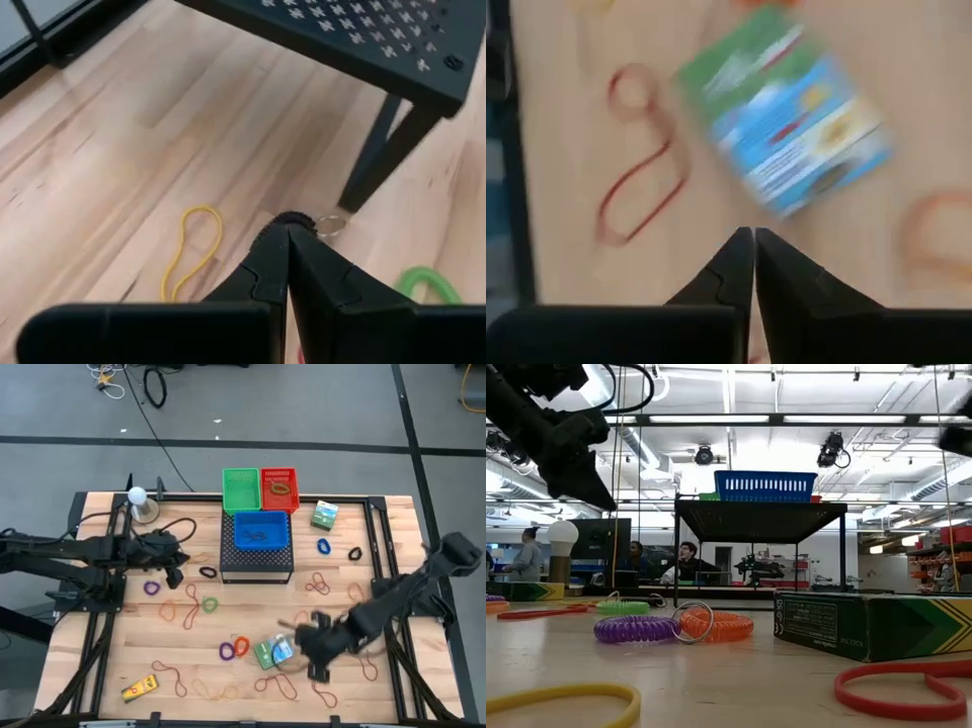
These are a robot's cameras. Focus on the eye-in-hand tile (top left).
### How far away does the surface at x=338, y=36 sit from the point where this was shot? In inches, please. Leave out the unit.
6.0

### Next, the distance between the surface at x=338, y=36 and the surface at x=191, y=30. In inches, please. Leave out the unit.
9.8

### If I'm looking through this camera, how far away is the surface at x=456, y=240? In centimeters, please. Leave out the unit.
24.9

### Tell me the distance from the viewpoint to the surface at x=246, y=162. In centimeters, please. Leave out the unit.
27.8

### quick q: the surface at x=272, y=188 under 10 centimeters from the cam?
no

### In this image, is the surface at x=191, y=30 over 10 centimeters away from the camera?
yes

